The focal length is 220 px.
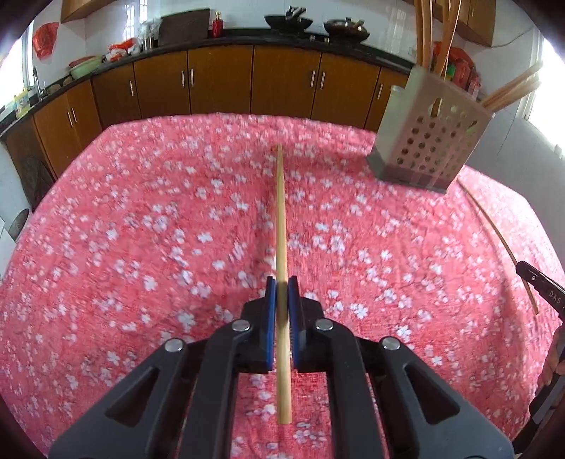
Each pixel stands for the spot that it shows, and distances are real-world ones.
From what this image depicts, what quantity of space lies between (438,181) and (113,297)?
1.209ft

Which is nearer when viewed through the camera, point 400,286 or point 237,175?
point 400,286

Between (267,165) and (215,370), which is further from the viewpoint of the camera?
(267,165)

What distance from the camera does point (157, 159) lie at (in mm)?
219

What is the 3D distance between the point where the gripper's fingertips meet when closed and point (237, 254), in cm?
4.2

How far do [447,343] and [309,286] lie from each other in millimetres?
125

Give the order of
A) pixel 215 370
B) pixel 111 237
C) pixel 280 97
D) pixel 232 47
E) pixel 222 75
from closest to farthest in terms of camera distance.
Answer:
pixel 215 370 → pixel 111 237 → pixel 232 47 → pixel 222 75 → pixel 280 97

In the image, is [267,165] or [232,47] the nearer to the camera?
[267,165]

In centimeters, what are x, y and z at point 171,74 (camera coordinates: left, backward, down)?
(65.0, -90.8, -92.1)

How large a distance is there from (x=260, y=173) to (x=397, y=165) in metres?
0.16

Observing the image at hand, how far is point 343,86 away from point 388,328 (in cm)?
135.4

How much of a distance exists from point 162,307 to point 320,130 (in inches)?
11.86

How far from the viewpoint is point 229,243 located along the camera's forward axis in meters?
0.16

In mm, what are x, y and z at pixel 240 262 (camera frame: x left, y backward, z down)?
(29, -148, 22)

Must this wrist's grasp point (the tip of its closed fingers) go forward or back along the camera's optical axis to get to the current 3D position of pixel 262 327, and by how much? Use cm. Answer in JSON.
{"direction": "back", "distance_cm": 5.2}

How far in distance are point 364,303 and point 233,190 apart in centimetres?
14.6

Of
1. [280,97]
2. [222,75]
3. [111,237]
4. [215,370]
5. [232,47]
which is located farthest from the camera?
[280,97]

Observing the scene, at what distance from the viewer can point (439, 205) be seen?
224 millimetres

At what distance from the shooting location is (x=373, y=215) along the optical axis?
19.4 centimetres

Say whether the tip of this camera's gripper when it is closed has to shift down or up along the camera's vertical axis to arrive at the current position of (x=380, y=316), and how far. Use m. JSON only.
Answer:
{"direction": "down", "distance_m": 0.025}

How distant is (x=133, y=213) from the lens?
164 millimetres

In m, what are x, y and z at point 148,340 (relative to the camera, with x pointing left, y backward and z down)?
(0.083, -0.103, 0.068)

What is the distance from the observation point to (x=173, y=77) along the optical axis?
3.044 feet

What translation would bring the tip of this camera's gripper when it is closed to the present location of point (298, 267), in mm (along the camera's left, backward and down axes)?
(-12, -21, -9)

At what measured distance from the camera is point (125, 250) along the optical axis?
0.458 feet

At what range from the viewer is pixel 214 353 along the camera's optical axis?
0.06 metres

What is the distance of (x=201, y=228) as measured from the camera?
16.3 centimetres
